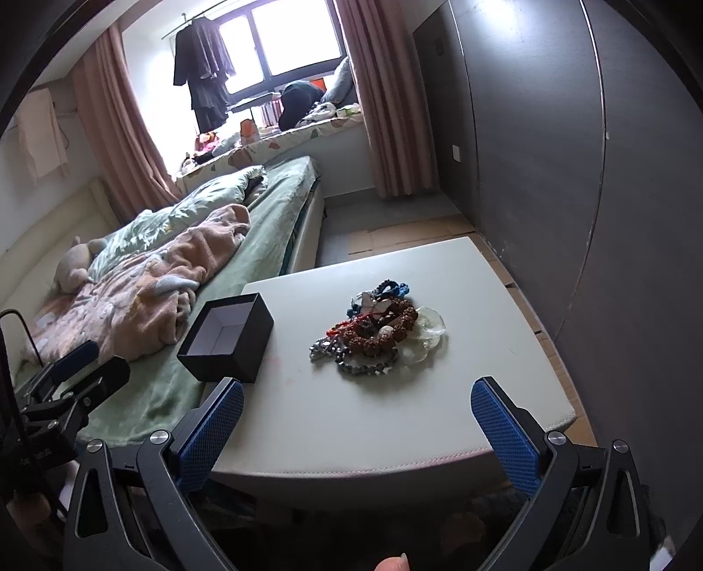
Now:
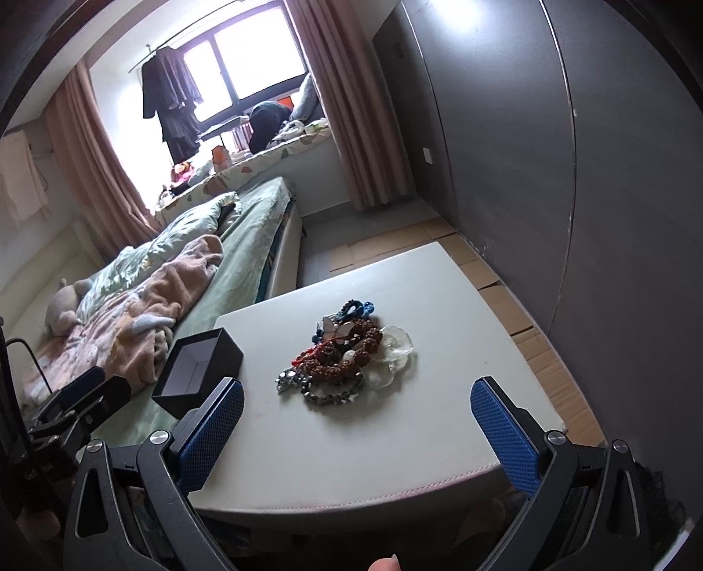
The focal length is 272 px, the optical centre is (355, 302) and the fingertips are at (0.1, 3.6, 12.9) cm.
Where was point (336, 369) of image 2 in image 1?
[375, 341]
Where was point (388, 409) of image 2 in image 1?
[420, 383]
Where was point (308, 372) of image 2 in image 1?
[345, 342]
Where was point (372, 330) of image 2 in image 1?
[410, 308]
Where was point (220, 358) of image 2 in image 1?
[253, 322]
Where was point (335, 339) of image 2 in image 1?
[372, 314]
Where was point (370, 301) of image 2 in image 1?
[405, 283]
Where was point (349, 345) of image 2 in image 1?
[384, 321]
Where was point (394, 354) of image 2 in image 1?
[428, 333]
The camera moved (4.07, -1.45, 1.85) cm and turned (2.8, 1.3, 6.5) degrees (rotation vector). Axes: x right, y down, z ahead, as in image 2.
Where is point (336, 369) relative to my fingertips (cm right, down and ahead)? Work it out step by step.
Match in image 1: (375, 341)
Lens distortion: small
Corrected for the turn = (375, 341) rotated by (-2.8, -1.3, -6.5) degrees = (374, 352)
Parallax in x = 374 − 336 = 38 px
Pixels from centre = 374 − 355 = 19 px
Depth = (focal length × move right − pixels from centre × move ahead) ÷ parallax = (272 × 4.07 − 19 × 1.85) ÷ 38 = (1107.04 − 35.15) ÷ 38 = 1071.89 ÷ 38 = 28.2 cm
Right of the camera ≈ -2.0 cm
Down from the camera ≈ 7.1 cm
From the fingertips = (right, down, depth) − fingertips = (-2.0, 7.1, 28.2) − (0.1, 3.6, 12.9) = (-2.1, 3.5, 15.3) cm
Would the fingertips close on that exact spot? no
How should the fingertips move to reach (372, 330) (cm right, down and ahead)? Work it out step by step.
Match in image 1: (410, 308)
Lens distortion: small
Corrected for the turn = (410, 308) rotated by (-2.8, -1.3, -6.5) degrees = (405, 315)
Parallax in x = 405 − 372 = 33 px
Pixels from centre = 405 − 355 = 50 px
Depth = (focal length × move right − pixels from centre × move ahead) ÷ parallax = (272 × 4.07 − 50 × 1.85) ÷ 33 = (1107.04 − 92.5) ÷ 33 = 1014.54 ÷ 33 = 30.7 cm
Right of the camera = (x − centre x) × depth ÷ focal length = (372 − 355) × 30.7 ÷ 272 = 1.9 cm
Down from the camera = (y − centre y) × depth ÷ focal length = (330 − 302) × 30.7 ÷ 272 = 3.2 cm
From the fingertips = (right, down, depth) − fingertips = (1.9, 3.2, 30.7) − (0.1, 3.6, 12.9) = (1.8, -0.4, 17.8) cm
Would the fingertips close on that exact spot? no
